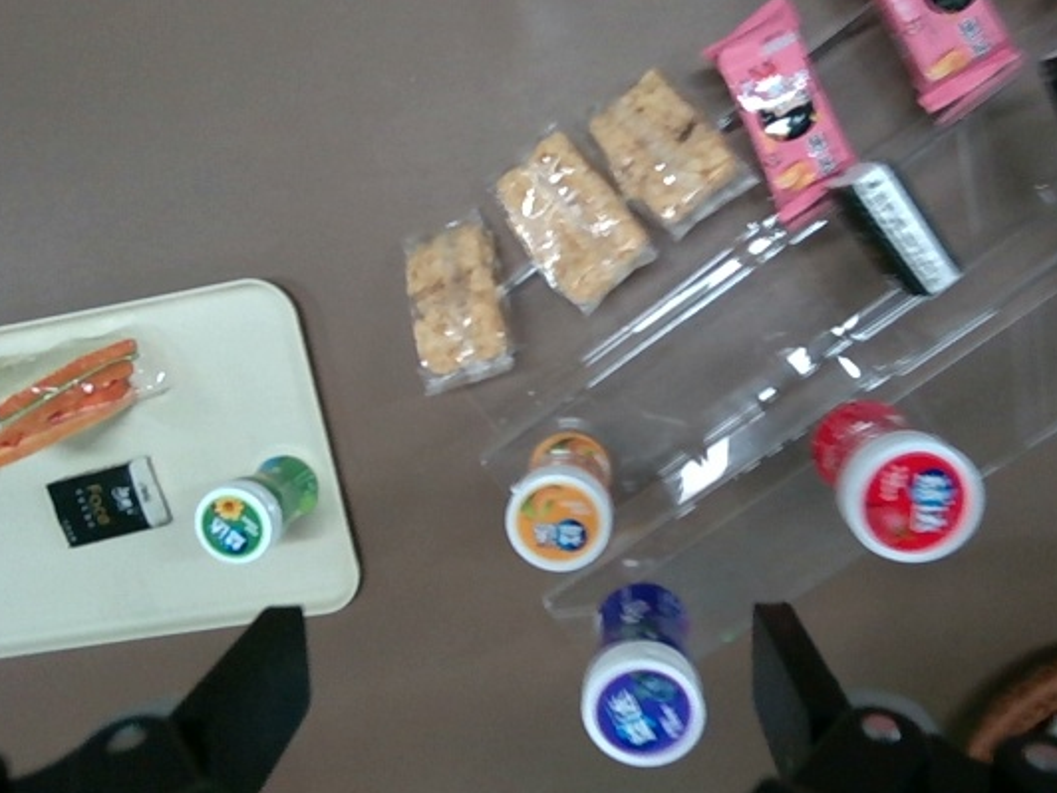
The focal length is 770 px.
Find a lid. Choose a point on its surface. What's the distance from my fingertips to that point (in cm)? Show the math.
Where the fingertips would meet: pixel (537, 612), depth: about 15.5 cm
Lid: pixel (640, 696), depth: about 34.5 cm
Forward = object depth - fingertip depth = 34.5 - 15.5 = 19.0 cm
Right of the fingertips: about 3.5 cm
Down from the fingertips: about 10.4 cm
Distance = sqrt(forward^2 + right^2 + down^2) = sqrt(19.0^2 + 3.5^2 + 10.4^2) = 21.9 cm
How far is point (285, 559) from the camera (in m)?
0.599
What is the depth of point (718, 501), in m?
0.559
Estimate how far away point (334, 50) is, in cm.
53.6
